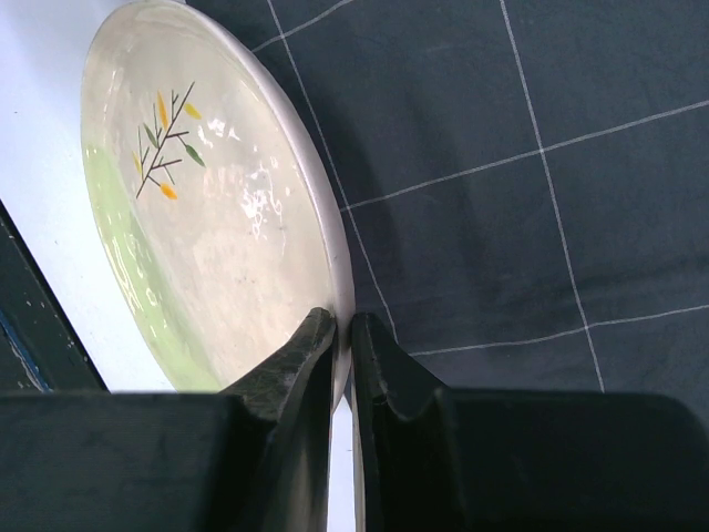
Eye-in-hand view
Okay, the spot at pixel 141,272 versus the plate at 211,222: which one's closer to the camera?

The plate at 211,222.

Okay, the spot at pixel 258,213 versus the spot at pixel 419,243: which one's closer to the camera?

The spot at pixel 258,213.

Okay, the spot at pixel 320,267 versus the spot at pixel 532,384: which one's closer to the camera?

The spot at pixel 320,267.

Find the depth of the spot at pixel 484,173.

Around 199 mm.

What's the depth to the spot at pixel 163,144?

Around 196 mm.

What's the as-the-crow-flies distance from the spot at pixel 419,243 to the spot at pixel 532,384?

Around 95 mm.

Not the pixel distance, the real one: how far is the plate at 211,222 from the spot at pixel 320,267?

Around 67 mm.

